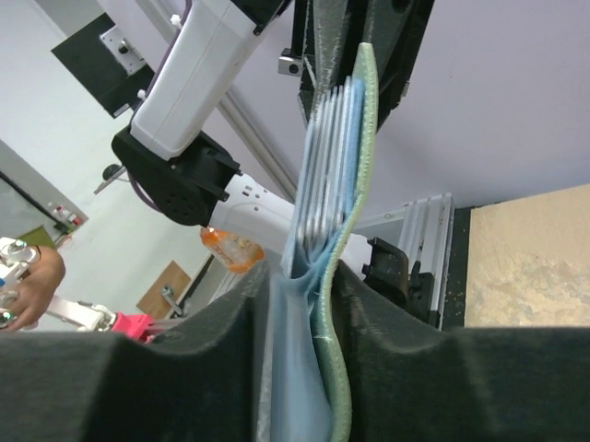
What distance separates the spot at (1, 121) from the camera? Approximately 85.9 in.
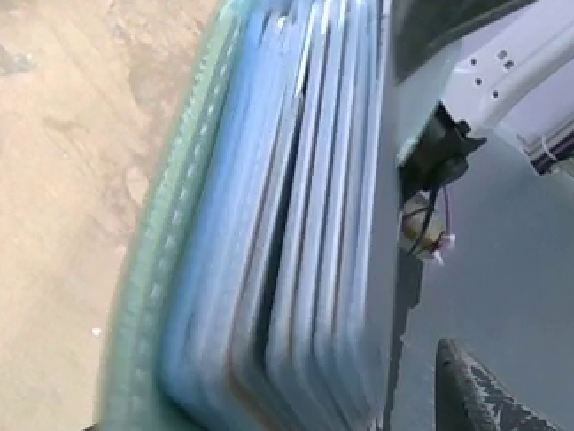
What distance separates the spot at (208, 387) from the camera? Approximately 2.7 in.
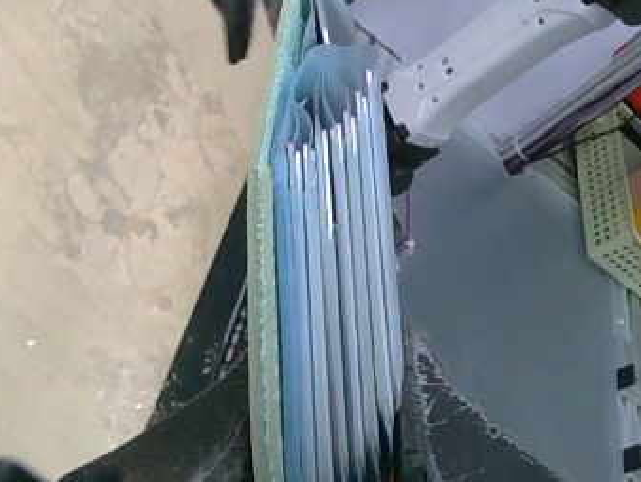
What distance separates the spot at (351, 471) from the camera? Approximately 3.6 in.
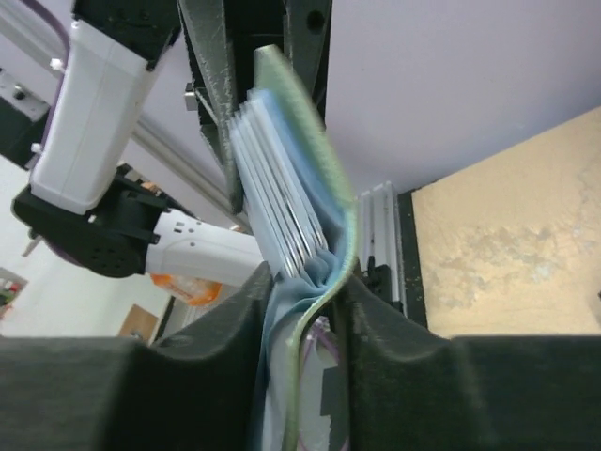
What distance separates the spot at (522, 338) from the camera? Approximately 1.3 in.
